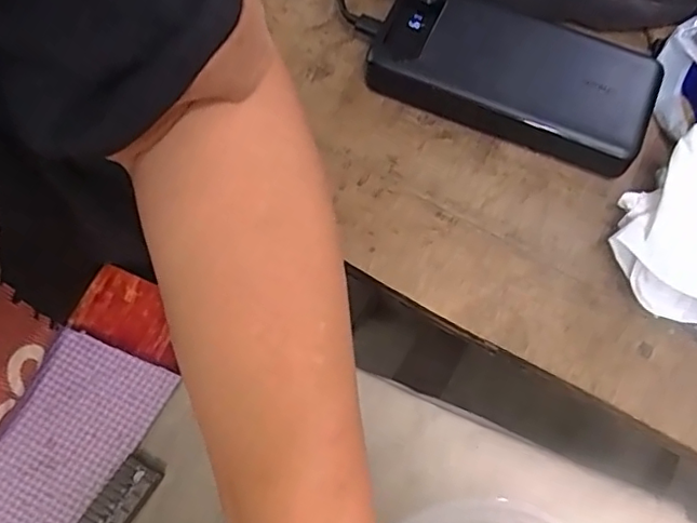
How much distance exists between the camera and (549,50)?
34.8 cm

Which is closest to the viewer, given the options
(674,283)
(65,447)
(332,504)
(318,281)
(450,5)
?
(332,504)

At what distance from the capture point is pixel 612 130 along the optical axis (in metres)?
0.328

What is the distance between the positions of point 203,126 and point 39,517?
0.684 ft

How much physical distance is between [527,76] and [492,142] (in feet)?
0.127

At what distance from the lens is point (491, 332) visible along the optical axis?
1.008ft

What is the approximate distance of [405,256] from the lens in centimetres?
32.5

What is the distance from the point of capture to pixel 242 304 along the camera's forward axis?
199 millimetres

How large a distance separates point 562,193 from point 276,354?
0.710 ft

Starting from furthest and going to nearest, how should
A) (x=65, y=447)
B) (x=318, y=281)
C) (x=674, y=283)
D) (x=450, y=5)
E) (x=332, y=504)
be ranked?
(x=450, y=5) > (x=65, y=447) > (x=674, y=283) > (x=318, y=281) > (x=332, y=504)

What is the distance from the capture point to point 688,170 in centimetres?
30.0

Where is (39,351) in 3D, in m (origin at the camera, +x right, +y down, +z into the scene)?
(-0.149, 0.045, 0.310)

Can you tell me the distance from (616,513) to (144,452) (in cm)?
23.8

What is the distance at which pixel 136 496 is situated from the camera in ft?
0.958

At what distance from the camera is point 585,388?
0.977 ft

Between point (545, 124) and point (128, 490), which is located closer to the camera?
point (128, 490)

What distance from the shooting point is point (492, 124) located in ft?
1.138

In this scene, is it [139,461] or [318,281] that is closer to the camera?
[318,281]

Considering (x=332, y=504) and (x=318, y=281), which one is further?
(x=318, y=281)

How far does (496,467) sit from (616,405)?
0.220 feet

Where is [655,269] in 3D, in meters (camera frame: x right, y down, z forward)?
(0.145, 0.004, 0.286)

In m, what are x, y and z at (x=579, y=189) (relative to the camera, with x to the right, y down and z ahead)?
(0.129, -0.039, 0.343)
